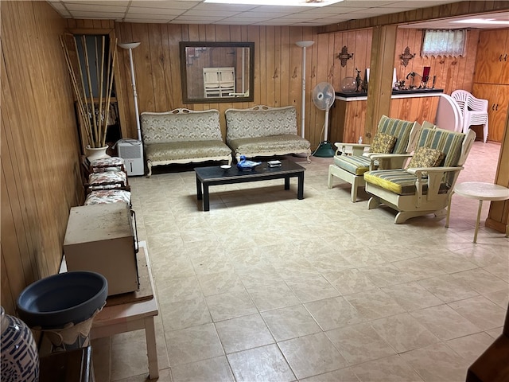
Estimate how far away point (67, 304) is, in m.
1.520
